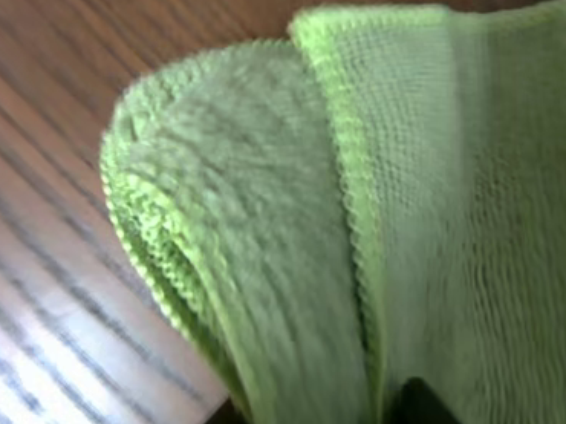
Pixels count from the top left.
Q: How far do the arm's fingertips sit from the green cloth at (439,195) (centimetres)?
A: around 6.0 cm
